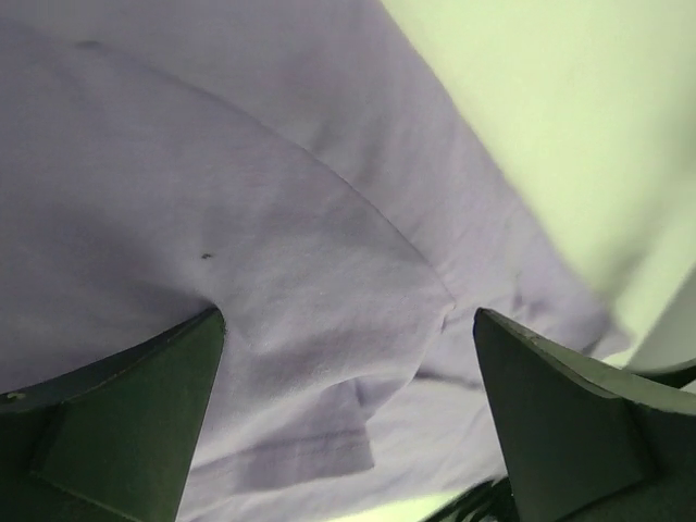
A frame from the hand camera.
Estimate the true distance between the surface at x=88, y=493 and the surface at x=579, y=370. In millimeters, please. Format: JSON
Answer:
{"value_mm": 97}
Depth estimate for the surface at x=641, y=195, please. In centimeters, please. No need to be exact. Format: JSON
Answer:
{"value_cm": 32}
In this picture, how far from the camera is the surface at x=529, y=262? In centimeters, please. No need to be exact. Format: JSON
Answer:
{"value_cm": 26}
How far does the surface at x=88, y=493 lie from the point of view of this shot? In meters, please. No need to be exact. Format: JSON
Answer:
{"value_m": 0.07}
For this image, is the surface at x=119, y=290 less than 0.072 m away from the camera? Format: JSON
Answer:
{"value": false}
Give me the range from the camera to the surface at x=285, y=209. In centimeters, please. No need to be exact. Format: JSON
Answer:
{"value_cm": 15}
